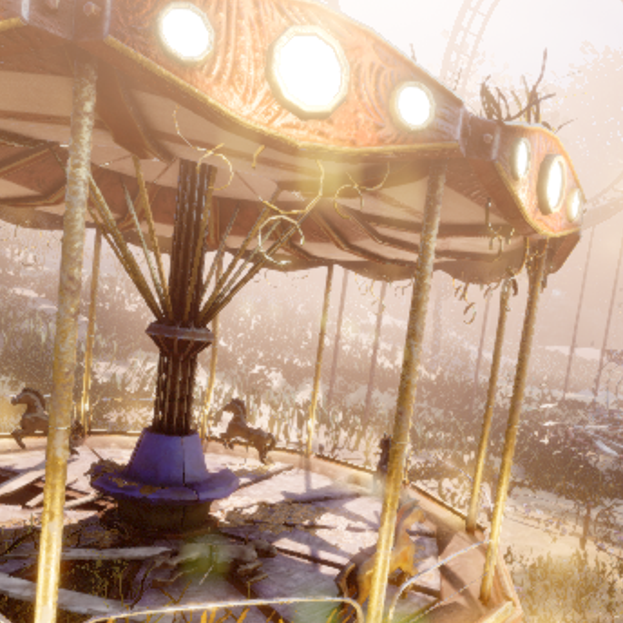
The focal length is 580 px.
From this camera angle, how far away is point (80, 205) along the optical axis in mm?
2934

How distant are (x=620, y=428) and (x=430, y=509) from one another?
71.0 feet

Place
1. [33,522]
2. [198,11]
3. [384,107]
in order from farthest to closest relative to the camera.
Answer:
1. [33,522]
2. [384,107]
3. [198,11]

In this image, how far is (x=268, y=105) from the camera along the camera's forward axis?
2.93 meters

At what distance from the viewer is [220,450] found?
9973mm

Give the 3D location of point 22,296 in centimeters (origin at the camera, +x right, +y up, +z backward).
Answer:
(-1388, 48, -2988)

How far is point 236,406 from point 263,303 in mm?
39111

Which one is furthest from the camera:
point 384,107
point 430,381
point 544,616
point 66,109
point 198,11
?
point 430,381

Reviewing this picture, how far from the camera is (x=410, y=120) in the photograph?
10.3 ft

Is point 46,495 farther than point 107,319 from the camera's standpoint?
No

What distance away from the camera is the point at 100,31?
107 inches

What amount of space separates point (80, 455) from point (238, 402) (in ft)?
8.06

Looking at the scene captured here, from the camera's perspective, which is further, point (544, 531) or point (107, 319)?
point (107, 319)

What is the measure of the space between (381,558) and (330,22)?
2994 mm

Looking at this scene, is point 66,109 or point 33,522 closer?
point 66,109

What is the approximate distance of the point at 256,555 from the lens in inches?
200

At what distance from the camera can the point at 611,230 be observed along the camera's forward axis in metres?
71.9

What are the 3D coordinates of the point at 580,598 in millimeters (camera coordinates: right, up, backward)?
(4180, -4453, -8130)

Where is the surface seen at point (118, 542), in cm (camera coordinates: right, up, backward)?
(-197, -239, -585)

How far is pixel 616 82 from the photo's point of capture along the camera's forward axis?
7680 centimetres

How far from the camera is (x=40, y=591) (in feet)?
9.44

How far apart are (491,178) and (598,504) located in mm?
13479

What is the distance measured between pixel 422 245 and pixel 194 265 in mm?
3037
